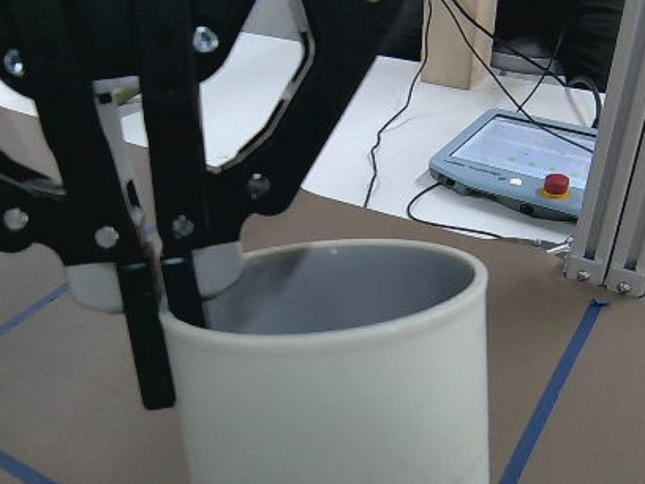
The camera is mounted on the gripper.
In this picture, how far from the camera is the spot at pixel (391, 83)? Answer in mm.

1301 mm

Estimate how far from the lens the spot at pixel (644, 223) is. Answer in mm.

559 mm

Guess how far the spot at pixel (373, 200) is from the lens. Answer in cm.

95.3 cm

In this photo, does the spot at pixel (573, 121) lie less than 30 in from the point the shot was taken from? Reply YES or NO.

NO

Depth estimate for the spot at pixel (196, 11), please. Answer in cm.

16.1 cm

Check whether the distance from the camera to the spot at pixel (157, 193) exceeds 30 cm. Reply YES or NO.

NO

